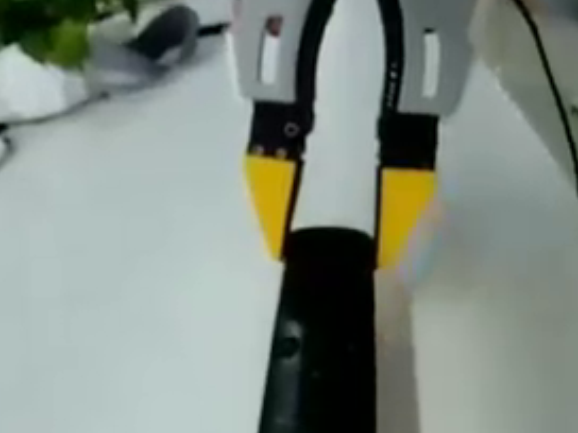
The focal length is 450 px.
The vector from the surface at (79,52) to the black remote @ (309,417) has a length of 21.8 inches.
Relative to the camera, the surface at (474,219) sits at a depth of 9.9 inches.
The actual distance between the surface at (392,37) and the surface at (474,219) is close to 5.1 inches.
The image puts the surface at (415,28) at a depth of 6.3 inches.
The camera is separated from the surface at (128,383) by 7.8 inches.
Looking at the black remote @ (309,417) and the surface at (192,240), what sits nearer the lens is the black remote @ (309,417).
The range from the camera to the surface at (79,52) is 20.1 inches.
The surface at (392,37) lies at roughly 6.6 inches from the camera.
